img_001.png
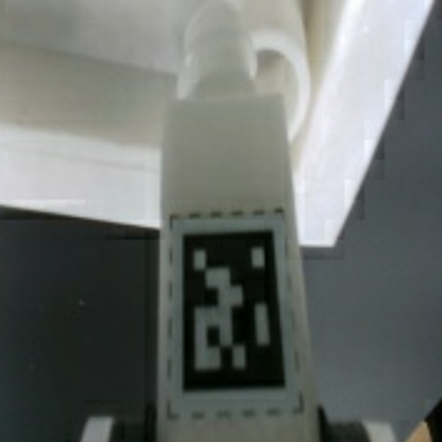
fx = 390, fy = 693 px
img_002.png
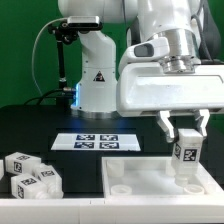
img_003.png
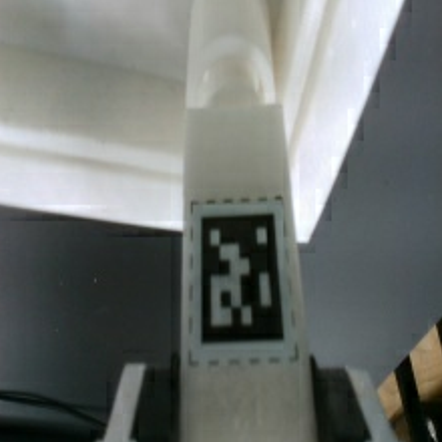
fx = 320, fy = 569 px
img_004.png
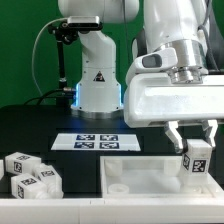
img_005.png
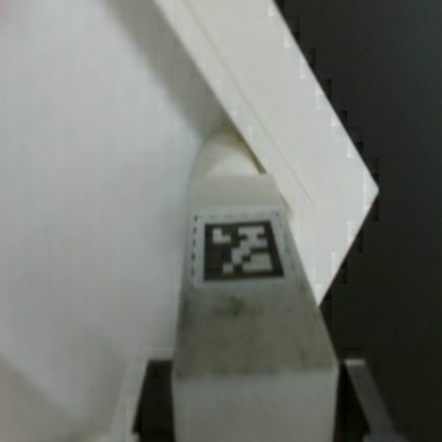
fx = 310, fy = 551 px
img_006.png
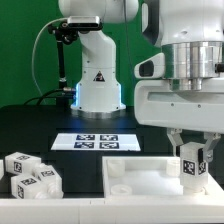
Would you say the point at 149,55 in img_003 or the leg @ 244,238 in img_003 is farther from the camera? the point at 149,55 in img_003
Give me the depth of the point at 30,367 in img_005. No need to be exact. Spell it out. sixteen centimetres
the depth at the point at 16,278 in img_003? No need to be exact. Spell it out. twenty-three centimetres
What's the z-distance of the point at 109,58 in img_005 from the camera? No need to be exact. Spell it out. thirteen centimetres
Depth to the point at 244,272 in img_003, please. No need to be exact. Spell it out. seven centimetres
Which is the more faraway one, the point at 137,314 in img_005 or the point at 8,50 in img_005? the point at 137,314 in img_005
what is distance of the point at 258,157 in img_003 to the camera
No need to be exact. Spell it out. eight centimetres
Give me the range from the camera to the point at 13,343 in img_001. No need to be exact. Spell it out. twenty-seven centimetres
